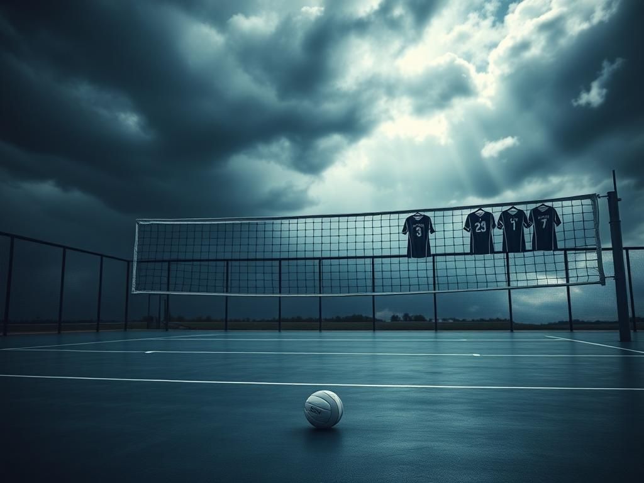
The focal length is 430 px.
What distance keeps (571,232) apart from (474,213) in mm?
2750

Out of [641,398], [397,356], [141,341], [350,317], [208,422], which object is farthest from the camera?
[350,317]

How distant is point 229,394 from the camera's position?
4.09 meters

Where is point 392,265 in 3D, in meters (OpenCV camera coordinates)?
(3.09, 1.06, 18.97)

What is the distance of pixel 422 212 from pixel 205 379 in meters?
10.5

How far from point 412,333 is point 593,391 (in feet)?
44.3

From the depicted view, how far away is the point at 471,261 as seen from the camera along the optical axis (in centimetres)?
1400

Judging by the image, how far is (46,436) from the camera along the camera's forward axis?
2723mm

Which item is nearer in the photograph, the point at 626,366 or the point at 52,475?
the point at 52,475

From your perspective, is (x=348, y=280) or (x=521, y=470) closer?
(x=521, y=470)

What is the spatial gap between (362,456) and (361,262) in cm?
1672

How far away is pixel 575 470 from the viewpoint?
2.10 metres

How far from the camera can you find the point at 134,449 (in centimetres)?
245

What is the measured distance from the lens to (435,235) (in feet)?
46.2

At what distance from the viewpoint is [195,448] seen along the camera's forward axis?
8.10ft

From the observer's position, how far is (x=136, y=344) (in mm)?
11031

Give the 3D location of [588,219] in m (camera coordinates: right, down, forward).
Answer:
(7.51, -0.63, 12.26)

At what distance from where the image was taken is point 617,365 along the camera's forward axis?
609cm

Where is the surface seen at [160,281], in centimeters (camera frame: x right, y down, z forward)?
(-761, 189, 2052)

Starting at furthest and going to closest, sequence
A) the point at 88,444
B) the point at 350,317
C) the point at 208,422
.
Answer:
the point at 350,317 → the point at 208,422 → the point at 88,444

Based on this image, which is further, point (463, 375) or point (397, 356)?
point (397, 356)

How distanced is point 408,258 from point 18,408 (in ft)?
41.3

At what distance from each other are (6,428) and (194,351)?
19.4ft
